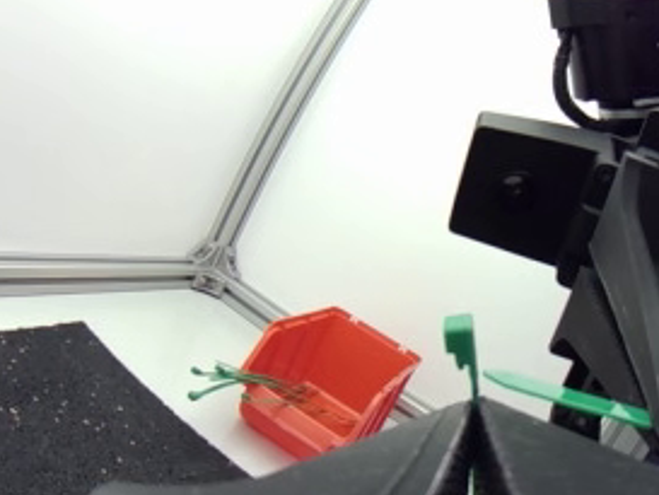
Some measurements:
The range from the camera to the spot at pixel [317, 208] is 91.0 centimeters.
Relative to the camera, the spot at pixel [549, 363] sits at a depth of 74.4 centimeters.
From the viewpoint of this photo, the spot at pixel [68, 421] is 43.5 centimeters away.
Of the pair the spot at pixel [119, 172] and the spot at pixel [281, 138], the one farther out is the spot at pixel [281, 138].
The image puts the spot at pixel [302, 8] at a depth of 84.3 centimeters.
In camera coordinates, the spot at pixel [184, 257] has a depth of 93.1 centimeters.
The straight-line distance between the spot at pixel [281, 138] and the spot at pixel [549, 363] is 56.9 centimeters.
